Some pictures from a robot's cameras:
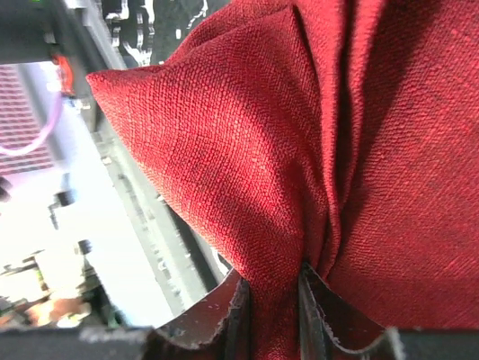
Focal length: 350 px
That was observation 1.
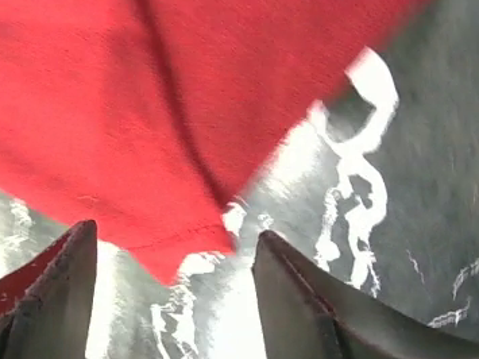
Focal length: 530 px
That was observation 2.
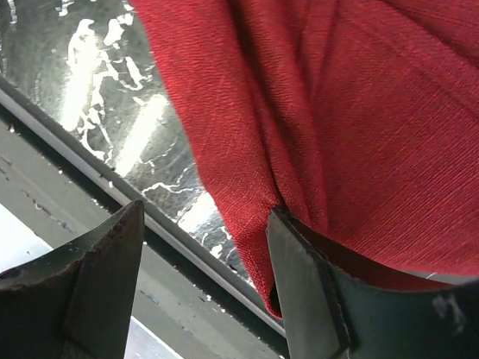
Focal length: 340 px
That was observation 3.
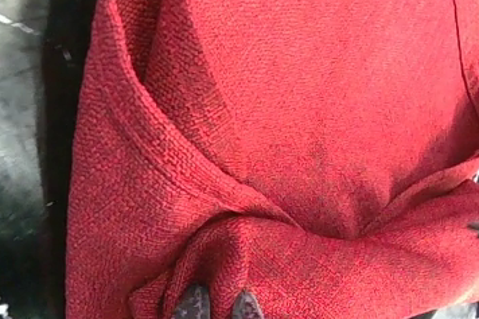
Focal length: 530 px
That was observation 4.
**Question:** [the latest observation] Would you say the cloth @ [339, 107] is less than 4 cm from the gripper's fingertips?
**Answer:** No

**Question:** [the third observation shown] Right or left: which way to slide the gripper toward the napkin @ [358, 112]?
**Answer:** Right, that's it.

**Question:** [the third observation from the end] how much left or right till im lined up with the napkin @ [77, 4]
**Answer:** 3.2 cm left to line up with the napkin @ [77, 4].

